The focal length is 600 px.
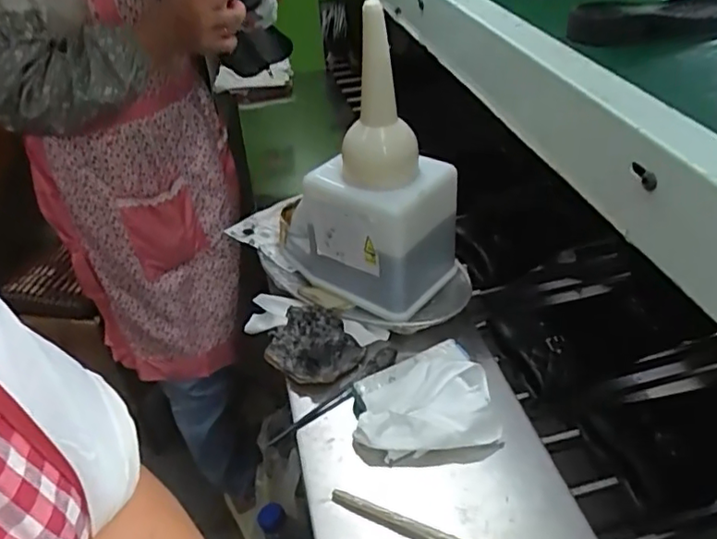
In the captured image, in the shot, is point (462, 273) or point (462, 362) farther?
point (462, 273)

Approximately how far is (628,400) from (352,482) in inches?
11.48

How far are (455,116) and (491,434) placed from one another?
466 mm

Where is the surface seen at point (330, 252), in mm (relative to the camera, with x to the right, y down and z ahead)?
(-36, -21, 759)

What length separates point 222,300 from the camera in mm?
1163

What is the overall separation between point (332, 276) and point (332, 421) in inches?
7.72

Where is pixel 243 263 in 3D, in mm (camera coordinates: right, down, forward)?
(-225, -13, 1179)

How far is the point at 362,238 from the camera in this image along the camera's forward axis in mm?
704

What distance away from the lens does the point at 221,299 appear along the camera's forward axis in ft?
3.812

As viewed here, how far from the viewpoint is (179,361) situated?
116.1 centimetres

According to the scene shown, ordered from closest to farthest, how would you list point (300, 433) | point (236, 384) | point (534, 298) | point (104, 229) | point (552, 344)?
point (300, 433), point (552, 344), point (534, 298), point (104, 229), point (236, 384)

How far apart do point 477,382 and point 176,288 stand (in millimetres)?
664

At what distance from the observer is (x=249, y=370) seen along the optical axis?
53.03 inches

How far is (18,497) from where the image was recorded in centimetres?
20.3

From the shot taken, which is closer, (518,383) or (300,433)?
(300,433)

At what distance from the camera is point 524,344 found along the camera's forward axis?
2.370ft

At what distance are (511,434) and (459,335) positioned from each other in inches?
5.91

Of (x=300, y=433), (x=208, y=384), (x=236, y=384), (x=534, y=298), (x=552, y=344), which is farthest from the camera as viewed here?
(x=236, y=384)

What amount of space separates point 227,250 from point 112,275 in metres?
0.207

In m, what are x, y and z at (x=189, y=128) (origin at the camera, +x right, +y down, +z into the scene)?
(-0.288, -0.241, 1.030)

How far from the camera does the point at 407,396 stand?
2.049ft

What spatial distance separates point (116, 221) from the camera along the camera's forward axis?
0.987m

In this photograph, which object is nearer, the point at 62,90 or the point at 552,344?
the point at 552,344
